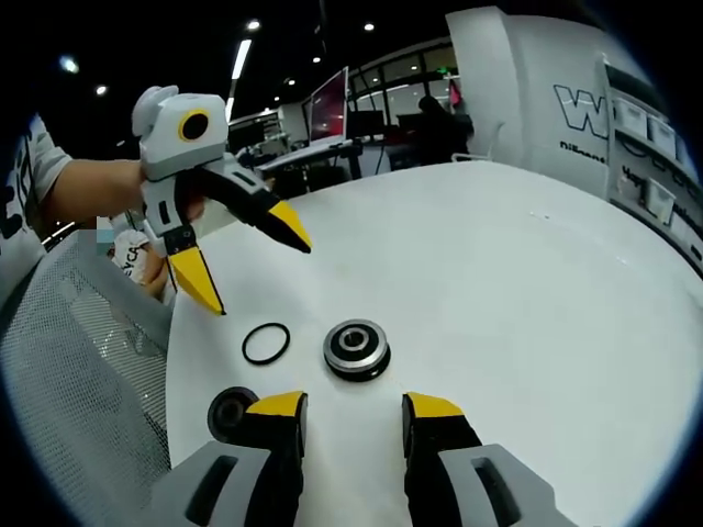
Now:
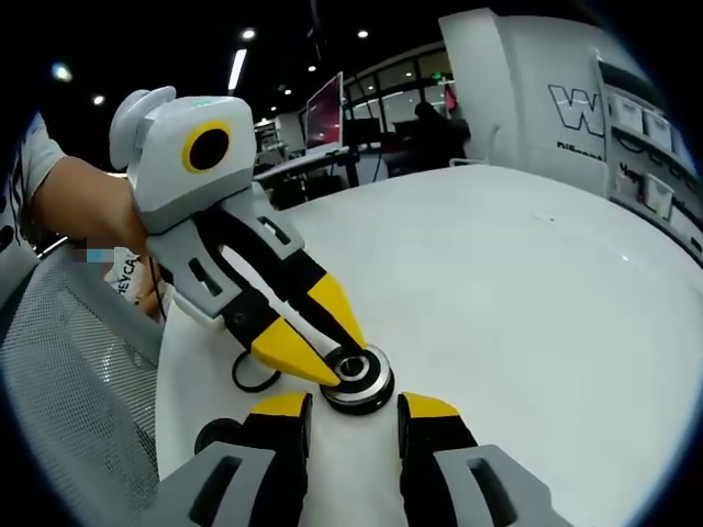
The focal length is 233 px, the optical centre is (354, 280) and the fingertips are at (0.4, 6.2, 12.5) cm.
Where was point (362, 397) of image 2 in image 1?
[361, 365]
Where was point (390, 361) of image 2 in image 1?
[386, 338]
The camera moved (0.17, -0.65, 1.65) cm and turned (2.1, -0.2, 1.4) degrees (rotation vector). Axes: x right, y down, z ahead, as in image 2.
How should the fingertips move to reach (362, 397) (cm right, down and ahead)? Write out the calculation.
In image 1: (361, 365)
Lens distortion: too large to triangulate
Depth by eye: about 10.9 cm
Right of the camera: about 0.5 cm
Down from the camera: about 6.0 cm
From the fingertips = (right, down, depth) - fingertips = (0.5, 6.0, 10.9) - (0.4, 6.2, 12.5) = (0.1, -0.2, -1.6) cm
Would the fingertips close on that exact spot? yes
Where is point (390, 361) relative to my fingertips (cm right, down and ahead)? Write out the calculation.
In image 1: (386, 338)
Lens distortion: too large to triangulate
Depth by eye: about 14.6 cm
Right of the camera: about 2.4 cm
Down from the camera: about 5.4 cm
From the fingertips = (right, down, depth) - fingertips = (2.4, 5.4, 14.6) - (0.4, 6.2, 12.5) = (2.0, -0.8, 2.1) cm
Would the fingertips close on that exact spot? no
